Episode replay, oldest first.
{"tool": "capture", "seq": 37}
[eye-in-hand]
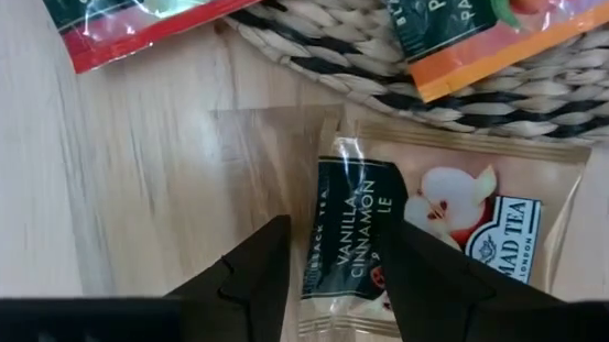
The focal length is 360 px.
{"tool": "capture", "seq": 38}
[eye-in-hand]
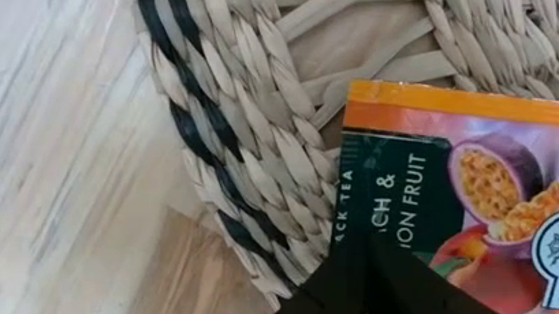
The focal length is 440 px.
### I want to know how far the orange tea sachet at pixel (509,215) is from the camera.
Approx. 9.6 centimeters

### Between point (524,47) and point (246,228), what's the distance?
Approx. 7.9 centimeters

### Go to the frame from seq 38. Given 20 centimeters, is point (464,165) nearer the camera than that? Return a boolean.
True

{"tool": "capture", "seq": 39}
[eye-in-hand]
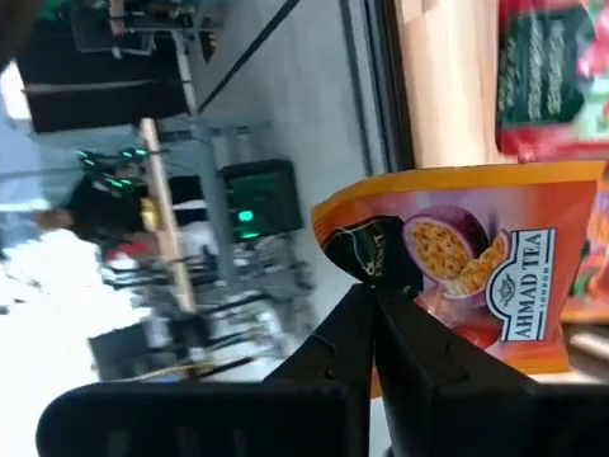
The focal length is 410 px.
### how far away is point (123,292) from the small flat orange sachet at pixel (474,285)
Approx. 350.4 centimeters

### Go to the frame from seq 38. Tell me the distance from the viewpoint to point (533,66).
Approx. 10.2 centimeters

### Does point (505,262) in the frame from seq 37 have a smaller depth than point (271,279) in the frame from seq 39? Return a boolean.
True

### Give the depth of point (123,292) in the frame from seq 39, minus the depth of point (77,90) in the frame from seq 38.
315.9 centimeters

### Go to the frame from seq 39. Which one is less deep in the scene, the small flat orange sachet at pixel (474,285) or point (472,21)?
The small flat orange sachet at pixel (474,285)

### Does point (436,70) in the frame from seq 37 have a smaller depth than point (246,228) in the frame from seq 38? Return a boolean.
True

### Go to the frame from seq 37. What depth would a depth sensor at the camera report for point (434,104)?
Approx. 9.0 centimeters

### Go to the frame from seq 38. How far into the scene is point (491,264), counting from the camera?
Approx. 9.7 centimeters

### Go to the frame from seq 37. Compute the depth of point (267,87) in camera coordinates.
Approx. 9.4 centimeters

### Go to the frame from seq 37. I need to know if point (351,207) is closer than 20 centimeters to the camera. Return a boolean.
True

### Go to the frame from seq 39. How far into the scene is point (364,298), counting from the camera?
Approx. 9.4 centimeters

